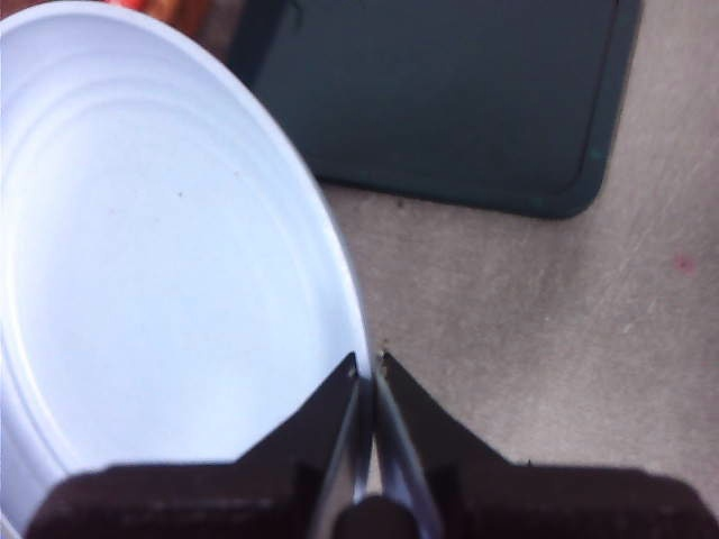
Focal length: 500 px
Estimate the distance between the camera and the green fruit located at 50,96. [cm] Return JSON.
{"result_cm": null}
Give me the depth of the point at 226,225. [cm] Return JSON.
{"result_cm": 15.8}
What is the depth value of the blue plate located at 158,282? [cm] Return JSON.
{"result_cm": 17.4}
